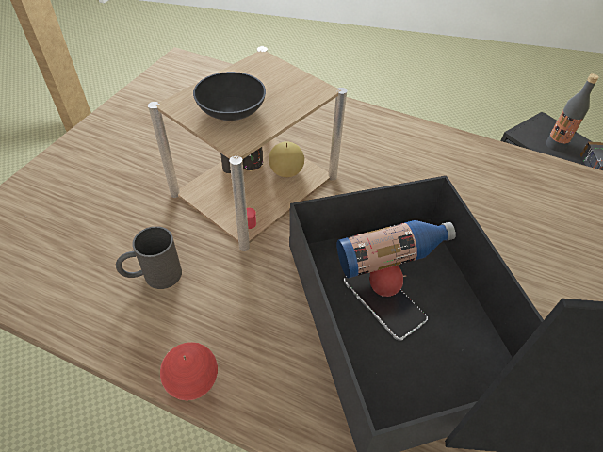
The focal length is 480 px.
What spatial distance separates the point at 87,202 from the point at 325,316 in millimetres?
566

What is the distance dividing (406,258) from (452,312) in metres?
0.145

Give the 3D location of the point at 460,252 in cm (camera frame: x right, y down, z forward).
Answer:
(29.3, 4.9, 87.9)

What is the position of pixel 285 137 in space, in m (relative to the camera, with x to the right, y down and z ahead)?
(-0.039, -0.210, 1.133)

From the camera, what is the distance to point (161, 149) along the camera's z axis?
0.896 meters

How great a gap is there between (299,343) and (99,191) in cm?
53.4

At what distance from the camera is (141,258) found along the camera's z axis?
785 mm

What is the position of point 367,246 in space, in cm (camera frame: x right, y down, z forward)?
(10.6, 3.2, 76.2)

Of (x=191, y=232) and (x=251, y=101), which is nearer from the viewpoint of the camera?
(x=251, y=101)

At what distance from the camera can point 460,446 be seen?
594 millimetres

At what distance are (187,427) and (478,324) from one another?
1144mm

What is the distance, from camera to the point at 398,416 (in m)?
0.712

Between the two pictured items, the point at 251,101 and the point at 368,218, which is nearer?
the point at 251,101

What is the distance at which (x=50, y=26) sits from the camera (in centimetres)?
216.0

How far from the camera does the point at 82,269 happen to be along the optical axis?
2.858ft

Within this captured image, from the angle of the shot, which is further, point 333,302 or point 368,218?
point 368,218

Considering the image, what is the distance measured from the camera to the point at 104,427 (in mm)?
1588

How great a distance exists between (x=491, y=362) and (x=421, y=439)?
194 mm

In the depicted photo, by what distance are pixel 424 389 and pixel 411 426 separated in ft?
0.514

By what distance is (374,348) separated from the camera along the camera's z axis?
0.782 m

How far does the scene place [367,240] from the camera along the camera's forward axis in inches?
30.23
